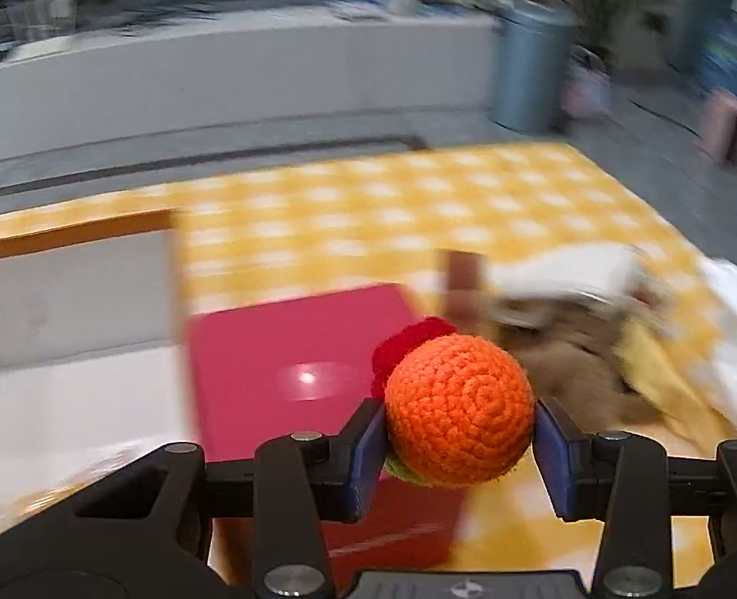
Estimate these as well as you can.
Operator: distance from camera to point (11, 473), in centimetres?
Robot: 33.0
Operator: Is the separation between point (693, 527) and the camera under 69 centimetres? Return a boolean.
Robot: true
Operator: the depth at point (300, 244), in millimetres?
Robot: 532
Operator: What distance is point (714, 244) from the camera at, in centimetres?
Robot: 127.9
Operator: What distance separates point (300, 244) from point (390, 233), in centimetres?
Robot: 8.6
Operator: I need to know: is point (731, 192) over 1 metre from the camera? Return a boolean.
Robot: true
